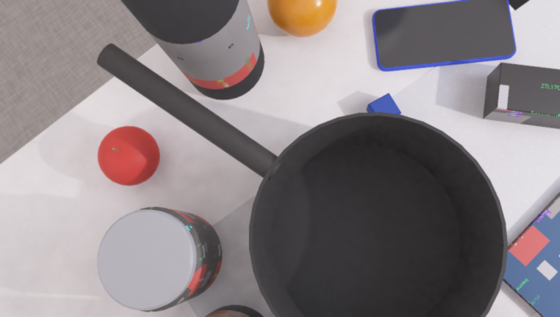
Report the depth value at the pot located at (356, 211).
a: 61.2 in b: 11.0 in c: 34.6 in d: 19.5 in

d

Distance of the phone located at (443, 34) from the lens?
a: 31.7 in b: 49.6 in c: 12.9 in d: 20.3 in

d

Distance of the jar located at (158, 258) from the lens?
a: 15.9 in b: 34.8 in

a

How far is the spot at (199, 35) from the phone located at (443, 34)?
a: 2.6 in b: 10.9 in c: 6.7 in d: 4.2 in

b

Of the spot at (383, 28) and the spot at (314, 129), which lies nearer to the camera?
a: the spot at (314, 129) b: the spot at (383, 28)

a

